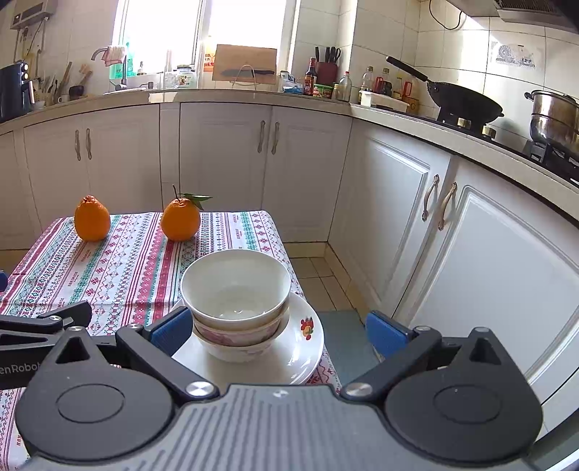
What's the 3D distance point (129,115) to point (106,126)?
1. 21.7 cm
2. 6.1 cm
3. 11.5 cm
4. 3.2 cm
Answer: 3.
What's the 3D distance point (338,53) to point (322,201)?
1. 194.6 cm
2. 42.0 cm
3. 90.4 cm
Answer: 3.
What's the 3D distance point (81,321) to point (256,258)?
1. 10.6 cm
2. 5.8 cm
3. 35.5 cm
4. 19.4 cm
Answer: 4.
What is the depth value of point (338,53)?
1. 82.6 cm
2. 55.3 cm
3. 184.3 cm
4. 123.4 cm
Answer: 4.
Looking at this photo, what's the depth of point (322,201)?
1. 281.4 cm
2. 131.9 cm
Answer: 2.
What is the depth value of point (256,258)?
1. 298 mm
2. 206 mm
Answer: 1.
